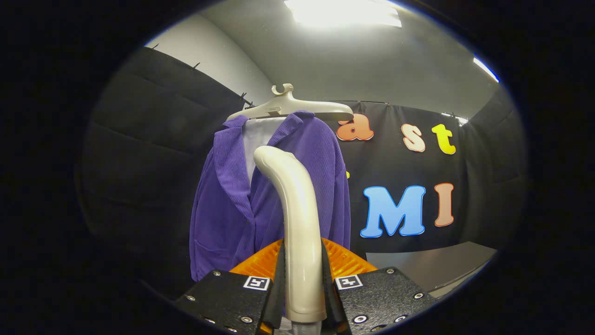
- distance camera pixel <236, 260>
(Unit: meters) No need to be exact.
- Roughly 0.23 m
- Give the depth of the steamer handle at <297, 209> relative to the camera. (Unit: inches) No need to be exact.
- Roughly 5 in
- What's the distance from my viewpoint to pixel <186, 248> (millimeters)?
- Roughly 624 mm
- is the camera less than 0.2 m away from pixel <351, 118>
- No
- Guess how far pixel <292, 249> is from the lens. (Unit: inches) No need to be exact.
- Roughly 4 in
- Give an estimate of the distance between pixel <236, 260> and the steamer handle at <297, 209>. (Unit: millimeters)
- Roughly 230 mm
